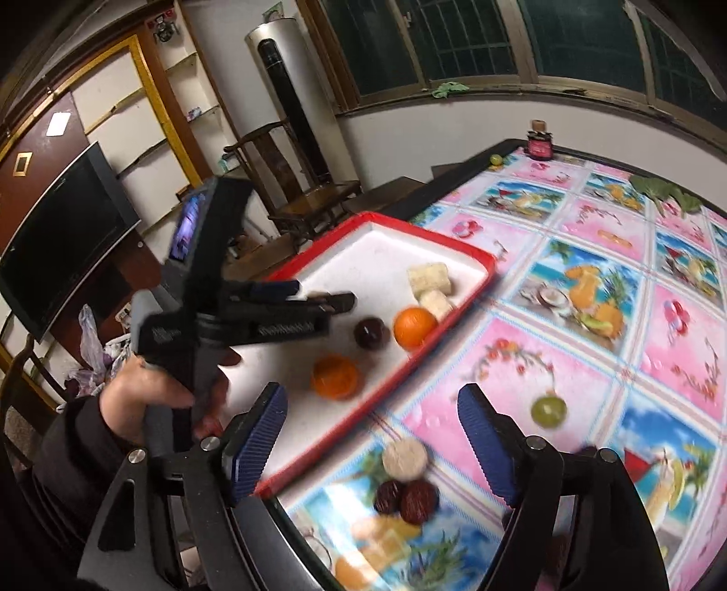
With image x growing to the right, if the target is the green fruit seen at column 549, row 411 and the gripper is at the small orange seen at column 415, row 323, is the error (target x minus gripper x) positive or negative?
Answer: Positive.
If this photo were mirrored left-to-right, would the green fruit seen at column 549, row 411 appear on the right or left of the small orange seen at column 415, row 323?
Answer: Left.
